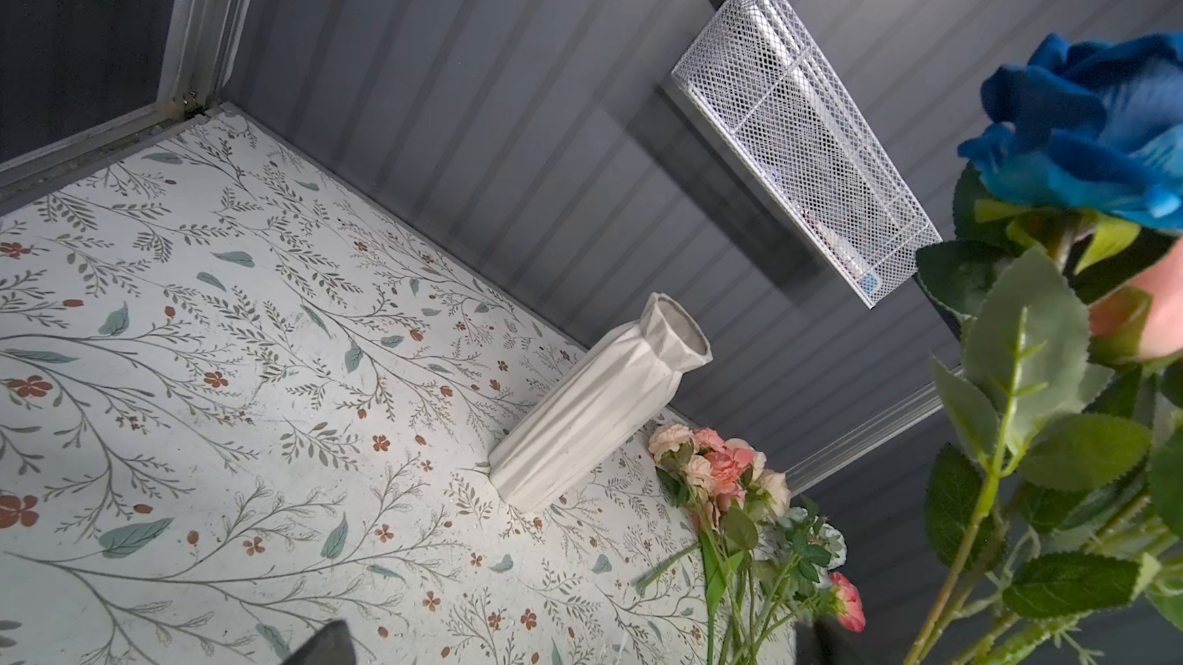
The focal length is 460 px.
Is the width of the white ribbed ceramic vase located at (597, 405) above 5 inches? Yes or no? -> No
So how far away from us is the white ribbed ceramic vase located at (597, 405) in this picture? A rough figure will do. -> About 39 centimetres
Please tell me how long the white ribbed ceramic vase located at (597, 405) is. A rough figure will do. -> About 25 centimetres
